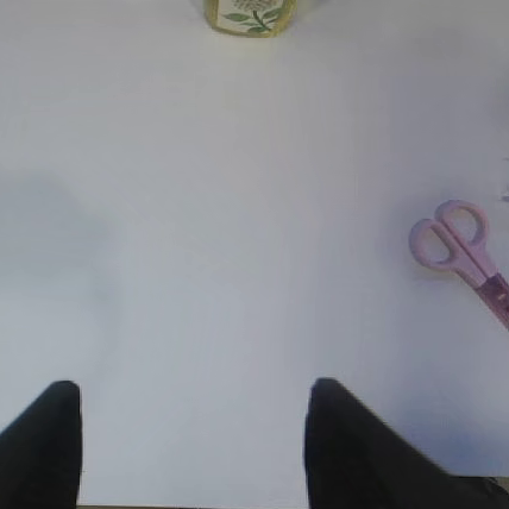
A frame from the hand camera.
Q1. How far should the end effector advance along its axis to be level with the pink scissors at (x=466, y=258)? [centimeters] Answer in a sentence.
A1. To be level with the pink scissors at (x=466, y=258), the gripper must still advance 26.5 centimeters.

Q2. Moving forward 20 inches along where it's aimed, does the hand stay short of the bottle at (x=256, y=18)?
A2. no

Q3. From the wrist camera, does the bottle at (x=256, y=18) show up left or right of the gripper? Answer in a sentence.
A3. In the photo, the bottle at (x=256, y=18) is found to the right of the gripper.

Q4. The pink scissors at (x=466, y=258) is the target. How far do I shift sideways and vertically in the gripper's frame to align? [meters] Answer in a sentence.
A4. The in-plane displacement from the gripper axis to the pink scissors at (x=466, y=258) amounts to 0.183 meters to the right and 0.062 meters down.

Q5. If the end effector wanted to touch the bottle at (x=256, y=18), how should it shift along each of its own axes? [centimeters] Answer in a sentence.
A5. The hand-frame displacement from the fingertips to the bottle at (x=256, y=18) is 4.2 centimeters to the right, 8.6 centimeters up and 30.8 centimeters forward.

